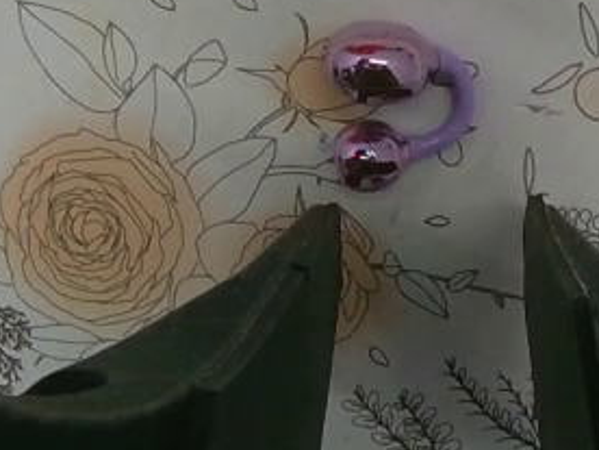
At what distance from the camera does point (187, 290) appear?
Answer:
Somewhere near 6.8 in.
Is the gap between the camera and point (85, 325) smaller than 10 in?
Answer:
Yes.
Depth of point (541, 409) from the viewer?
Answer:
Approximately 4.9 in.
